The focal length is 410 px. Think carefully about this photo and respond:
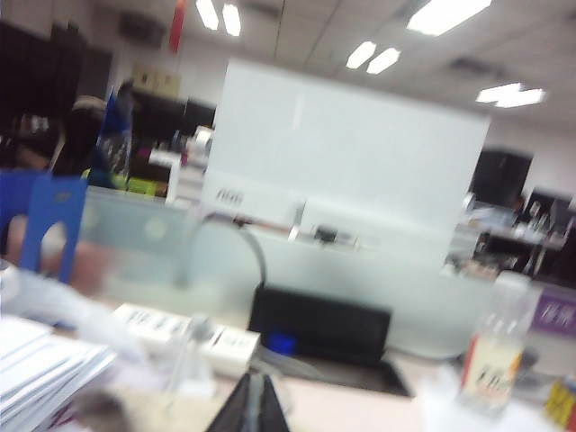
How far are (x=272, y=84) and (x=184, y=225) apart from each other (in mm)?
371

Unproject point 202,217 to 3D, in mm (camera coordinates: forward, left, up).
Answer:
(660, 150, 0)

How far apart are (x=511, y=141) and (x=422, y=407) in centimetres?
580.3

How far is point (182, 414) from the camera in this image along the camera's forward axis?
0.955ft

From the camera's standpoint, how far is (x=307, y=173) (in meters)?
0.854

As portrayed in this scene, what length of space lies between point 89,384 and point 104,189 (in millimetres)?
481

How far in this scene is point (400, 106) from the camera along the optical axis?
820 mm

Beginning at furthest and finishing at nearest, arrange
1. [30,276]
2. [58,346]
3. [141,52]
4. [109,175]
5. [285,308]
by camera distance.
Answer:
1. [141,52]
2. [109,175]
3. [285,308]
4. [30,276]
5. [58,346]

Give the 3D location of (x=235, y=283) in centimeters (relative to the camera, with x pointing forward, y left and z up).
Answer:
(68.7, 10.2, -11.2)

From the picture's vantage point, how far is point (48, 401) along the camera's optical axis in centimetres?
33.5

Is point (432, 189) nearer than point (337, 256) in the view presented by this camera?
No

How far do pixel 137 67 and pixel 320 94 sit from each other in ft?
15.716

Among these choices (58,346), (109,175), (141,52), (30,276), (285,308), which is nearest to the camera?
(58,346)

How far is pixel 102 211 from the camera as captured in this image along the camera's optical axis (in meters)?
0.645

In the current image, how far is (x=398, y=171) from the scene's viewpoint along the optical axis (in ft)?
2.715

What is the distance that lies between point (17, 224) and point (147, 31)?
507.9 cm

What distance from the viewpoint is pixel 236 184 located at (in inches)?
34.65

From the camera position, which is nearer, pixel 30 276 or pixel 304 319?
pixel 30 276

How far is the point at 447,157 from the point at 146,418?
71.4 centimetres

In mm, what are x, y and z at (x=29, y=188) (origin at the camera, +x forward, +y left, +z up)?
(518, 336, 36)

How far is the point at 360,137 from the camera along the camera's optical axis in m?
0.834

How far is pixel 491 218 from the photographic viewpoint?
16.555 ft

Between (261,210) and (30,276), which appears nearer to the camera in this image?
(30,276)
